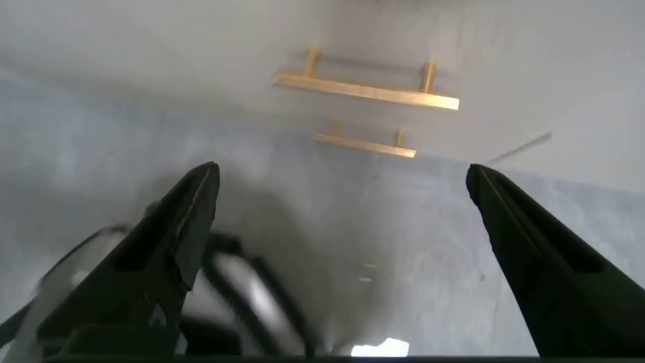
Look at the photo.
What is the distance between the camera and the spot at <325, 190>? Answer: about 26in
The spot at <68, 211> vs the spot at <545, 235>, which is nearer the lens? Answer: the spot at <545, 235>
What is the Euclidean distance between the spot at <325, 190> and the spot at <271, 179>? Answer: about 4in
